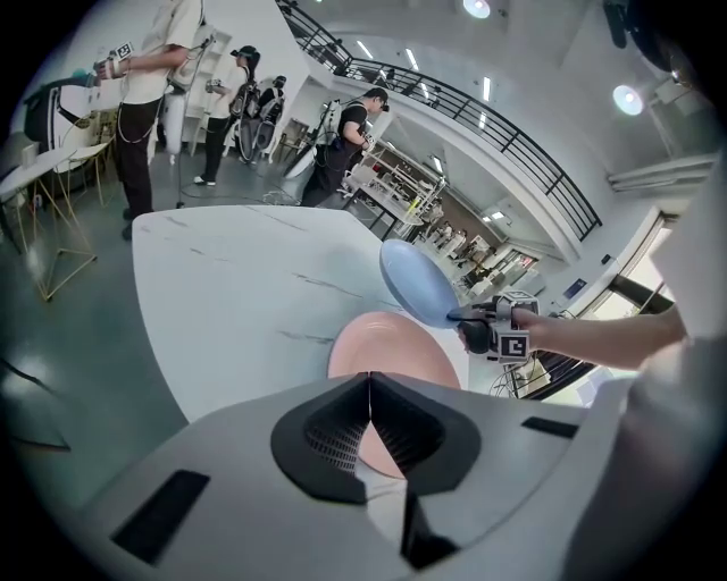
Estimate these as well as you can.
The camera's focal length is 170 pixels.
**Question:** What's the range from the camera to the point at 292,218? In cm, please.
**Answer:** ~43.1cm.

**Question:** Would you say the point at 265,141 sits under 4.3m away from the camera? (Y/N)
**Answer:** Y.

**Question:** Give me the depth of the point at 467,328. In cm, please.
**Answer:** ~33.5cm.

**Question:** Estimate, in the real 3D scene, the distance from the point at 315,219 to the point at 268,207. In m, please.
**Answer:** ~0.145m.

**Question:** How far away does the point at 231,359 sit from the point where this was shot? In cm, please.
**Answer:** ~16.0cm.

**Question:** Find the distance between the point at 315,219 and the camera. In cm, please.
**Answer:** ~50.2cm.

